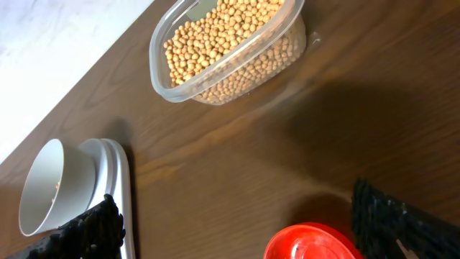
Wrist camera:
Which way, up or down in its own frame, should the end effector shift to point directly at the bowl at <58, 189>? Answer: Move down.
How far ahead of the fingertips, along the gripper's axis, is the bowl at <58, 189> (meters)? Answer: Approx. 0.136 m.
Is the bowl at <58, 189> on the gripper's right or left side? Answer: Left, as far as I can tell.
